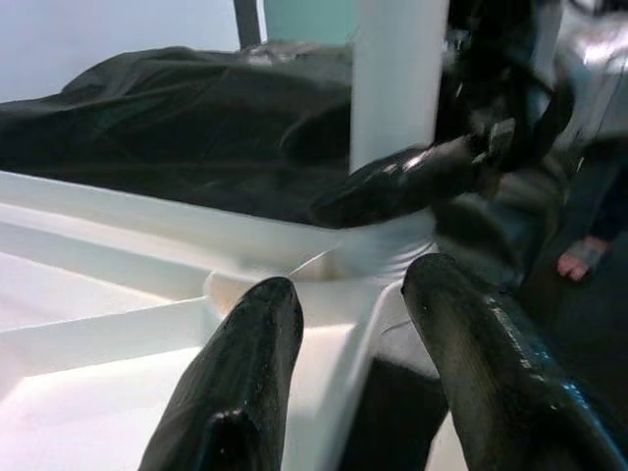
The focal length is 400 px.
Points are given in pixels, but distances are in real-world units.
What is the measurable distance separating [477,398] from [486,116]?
0.134 meters

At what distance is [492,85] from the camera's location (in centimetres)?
16.7

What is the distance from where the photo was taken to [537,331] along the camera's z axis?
2.51 inches

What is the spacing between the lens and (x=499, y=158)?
16.7 cm

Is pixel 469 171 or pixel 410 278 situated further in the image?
pixel 469 171

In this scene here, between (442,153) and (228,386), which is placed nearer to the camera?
(228,386)

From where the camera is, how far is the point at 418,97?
0.515 feet

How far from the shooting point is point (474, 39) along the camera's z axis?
166 millimetres

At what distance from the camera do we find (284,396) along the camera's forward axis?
0.076 metres

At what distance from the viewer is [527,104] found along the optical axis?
166mm

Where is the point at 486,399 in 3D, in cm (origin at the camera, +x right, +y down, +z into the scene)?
(2.7, 2.6, 6.3)

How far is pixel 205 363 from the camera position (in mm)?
66

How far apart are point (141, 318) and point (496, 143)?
170 millimetres

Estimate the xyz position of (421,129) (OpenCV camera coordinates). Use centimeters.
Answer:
(4.2, -4.3, 16.2)

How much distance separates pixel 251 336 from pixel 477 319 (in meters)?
0.039

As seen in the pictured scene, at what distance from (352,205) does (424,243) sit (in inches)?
1.56

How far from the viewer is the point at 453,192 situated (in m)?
0.161

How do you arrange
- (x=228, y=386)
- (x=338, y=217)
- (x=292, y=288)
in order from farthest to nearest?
(x=338, y=217) > (x=292, y=288) > (x=228, y=386)

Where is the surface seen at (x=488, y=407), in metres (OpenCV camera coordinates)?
(0.027, 0.027, 0.062)

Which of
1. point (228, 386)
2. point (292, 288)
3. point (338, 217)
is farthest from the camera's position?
point (338, 217)

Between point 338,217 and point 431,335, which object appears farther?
point 338,217

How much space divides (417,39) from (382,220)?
0.225 ft
